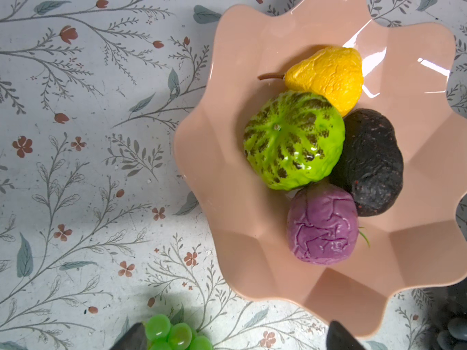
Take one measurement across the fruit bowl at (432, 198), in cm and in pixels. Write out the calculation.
True size: about 23.0 cm
Opposite edges: (290, 301), (380, 25)
Size in the image = sqrt((380 - 290)^2 + (301 - 25)^2) = 290 px
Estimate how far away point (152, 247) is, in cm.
21.2
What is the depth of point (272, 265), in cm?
18.7
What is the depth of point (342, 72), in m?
0.17
